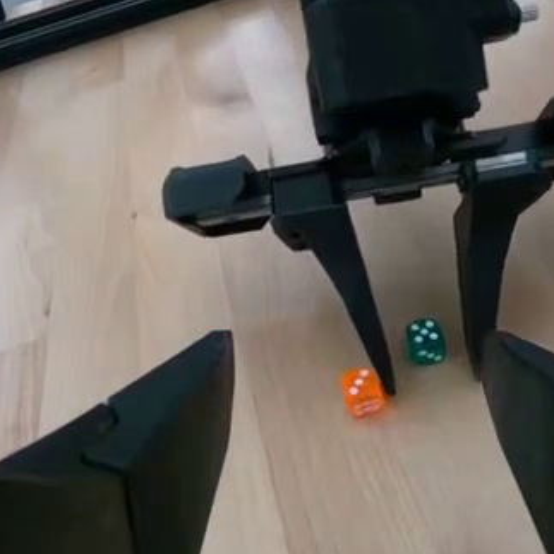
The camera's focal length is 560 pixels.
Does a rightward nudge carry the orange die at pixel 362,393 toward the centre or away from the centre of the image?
Away from the centre
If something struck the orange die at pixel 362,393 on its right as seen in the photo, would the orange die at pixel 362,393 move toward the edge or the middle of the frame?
The middle
